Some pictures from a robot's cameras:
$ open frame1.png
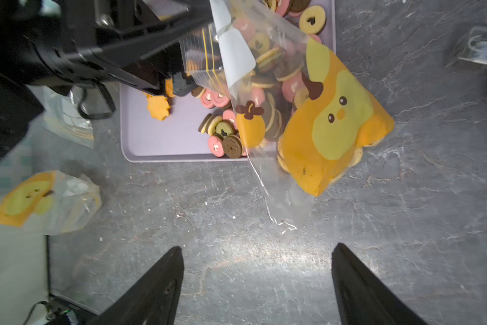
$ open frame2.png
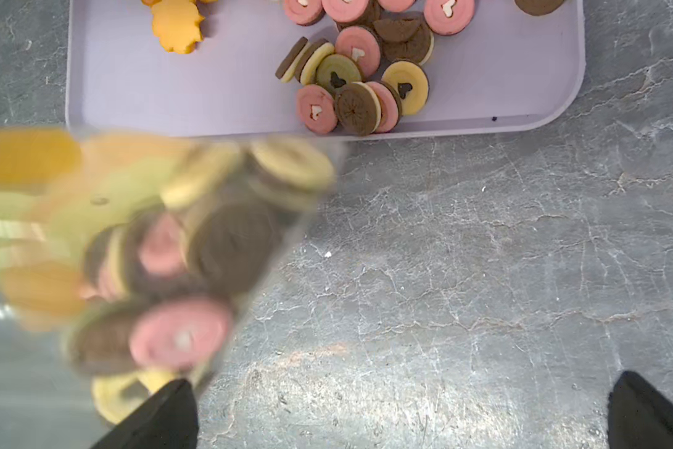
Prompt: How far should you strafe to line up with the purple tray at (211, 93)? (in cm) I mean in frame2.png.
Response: 14.0 cm to the left

